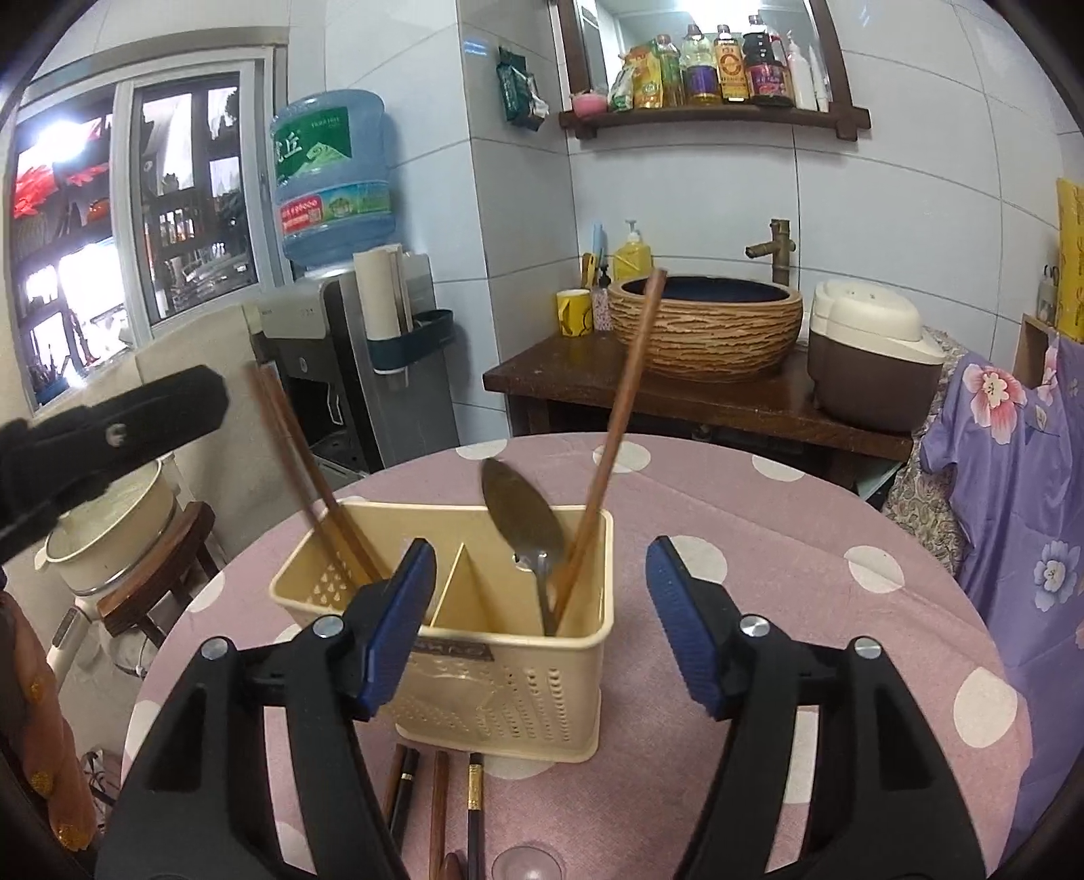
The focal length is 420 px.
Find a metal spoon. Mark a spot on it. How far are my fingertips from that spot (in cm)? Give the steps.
Where the fingertips would meet: at (543, 552), depth ≈ 12.9 cm
Metal spoon: at (525, 518), depth ≈ 18.1 cm
Forward = object depth - fingertip depth = 18.1 - 12.9 = 5.2 cm
Right of the fingertips ≈ -0.8 cm
Down from the fingertips ≈ -0.1 cm
Distance = √(forward² + right² + down²) = √(5.2² + (-0.8)² + (-0.1)²) = 5.3 cm
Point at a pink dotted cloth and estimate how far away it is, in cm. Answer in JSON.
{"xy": [796, 548], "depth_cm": 31.9}
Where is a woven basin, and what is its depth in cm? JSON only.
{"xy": [717, 328], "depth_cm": 57.9}
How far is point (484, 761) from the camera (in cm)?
19.9
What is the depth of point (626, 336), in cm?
70.8
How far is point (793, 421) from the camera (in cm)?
53.4
